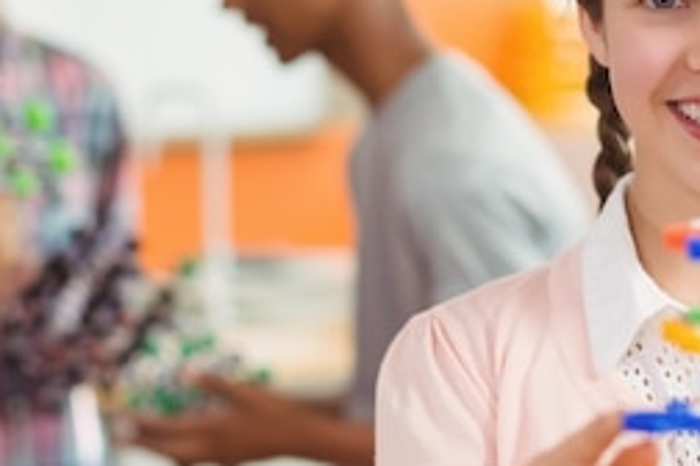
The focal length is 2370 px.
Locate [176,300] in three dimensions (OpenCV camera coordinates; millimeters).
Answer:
(-216, 85, 2958)

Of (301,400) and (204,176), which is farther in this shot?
(204,176)

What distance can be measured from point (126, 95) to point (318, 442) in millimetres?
3666

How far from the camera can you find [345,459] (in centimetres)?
261

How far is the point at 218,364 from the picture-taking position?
2889 millimetres

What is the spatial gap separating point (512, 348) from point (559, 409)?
55 mm

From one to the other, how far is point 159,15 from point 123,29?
0.41 feet

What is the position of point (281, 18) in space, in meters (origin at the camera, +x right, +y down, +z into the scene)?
(-0.08, -0.26, 2.87)

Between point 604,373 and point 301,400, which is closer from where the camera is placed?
point 604,373

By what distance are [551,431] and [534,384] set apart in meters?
0.03

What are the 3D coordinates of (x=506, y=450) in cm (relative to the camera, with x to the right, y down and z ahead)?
(10, 14, 155)

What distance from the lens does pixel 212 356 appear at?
2.93m

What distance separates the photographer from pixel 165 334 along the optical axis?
115 inches

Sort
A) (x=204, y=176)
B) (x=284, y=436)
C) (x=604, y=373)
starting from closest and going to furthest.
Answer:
(x=604, y=373)
(x=284, y=436)
(x=204, y=176)

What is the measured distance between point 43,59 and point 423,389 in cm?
198

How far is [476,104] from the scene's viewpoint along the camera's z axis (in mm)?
2679

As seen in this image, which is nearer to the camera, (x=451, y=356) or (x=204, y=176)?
(x=451, y=356)

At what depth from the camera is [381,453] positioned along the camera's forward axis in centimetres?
157

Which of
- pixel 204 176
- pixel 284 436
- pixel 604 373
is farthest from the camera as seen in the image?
pixel 204 176

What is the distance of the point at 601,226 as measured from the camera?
160cm

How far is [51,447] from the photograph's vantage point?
11.1ft

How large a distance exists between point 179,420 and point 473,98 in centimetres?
50

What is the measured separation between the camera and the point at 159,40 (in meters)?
6.30
